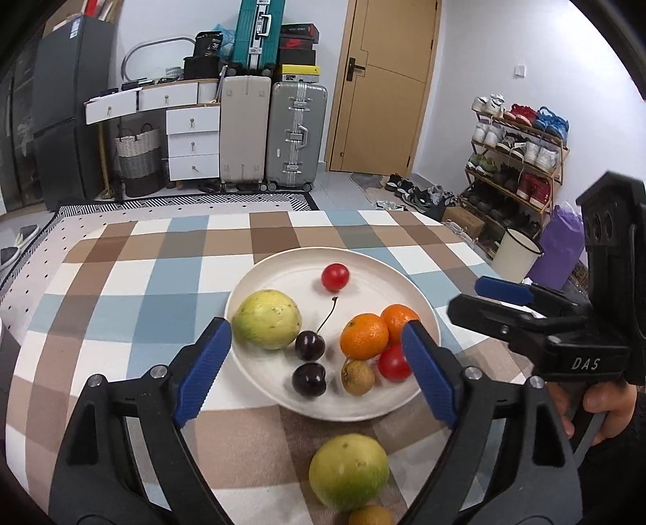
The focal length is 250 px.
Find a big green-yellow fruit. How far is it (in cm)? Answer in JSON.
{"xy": [267, 318], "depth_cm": 20.5}
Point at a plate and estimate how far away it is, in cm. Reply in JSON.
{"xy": [375, 285], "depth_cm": 32.5}
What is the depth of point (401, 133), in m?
2.72
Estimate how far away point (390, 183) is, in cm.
265.7
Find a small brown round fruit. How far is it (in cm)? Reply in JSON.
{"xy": [357, 376], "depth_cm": 19.2}
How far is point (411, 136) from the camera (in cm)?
276.5
